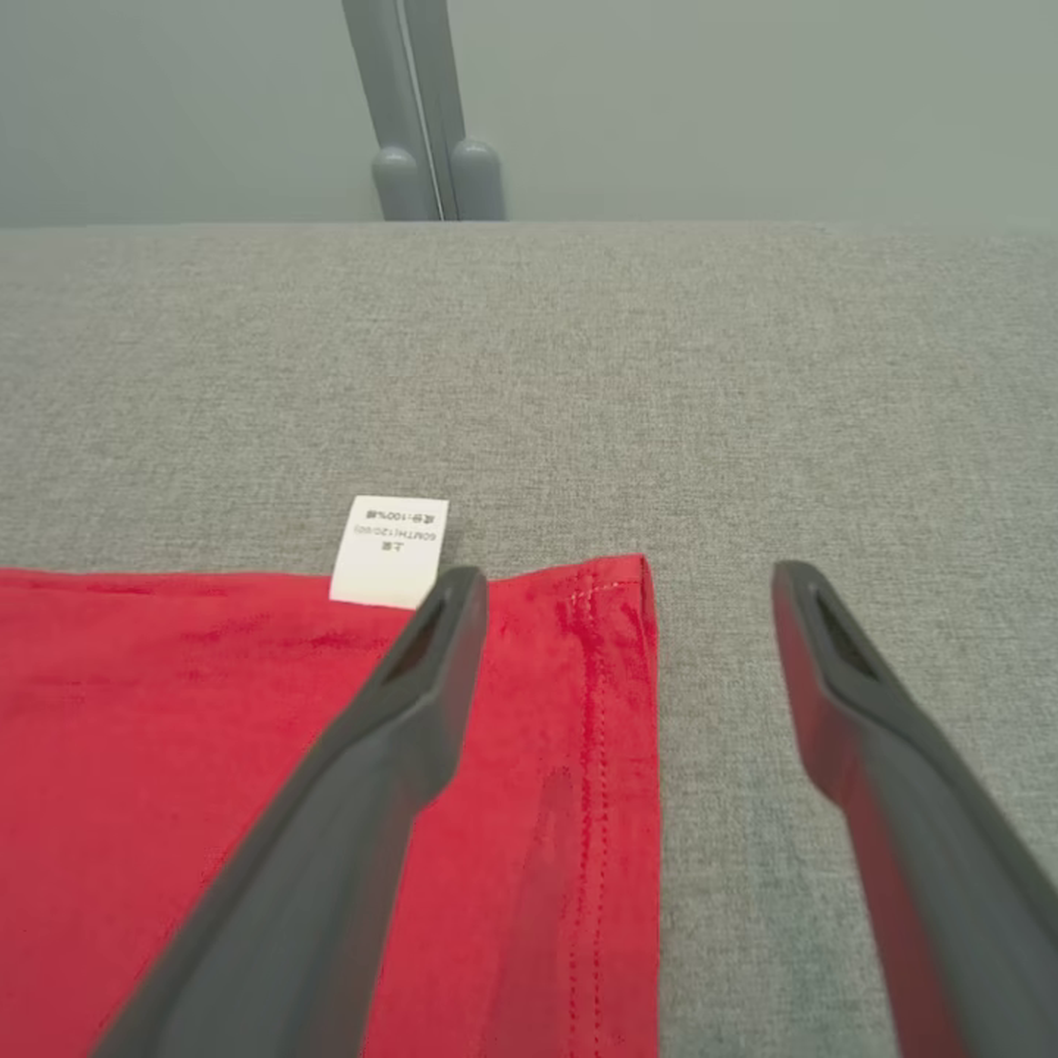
Hey, could you tell me where the white label sits relative to the gripper camera? Give me x, y, z in m, with the axes defined as x forward, y right, z up.
(0.189, -0.057, -0.013)
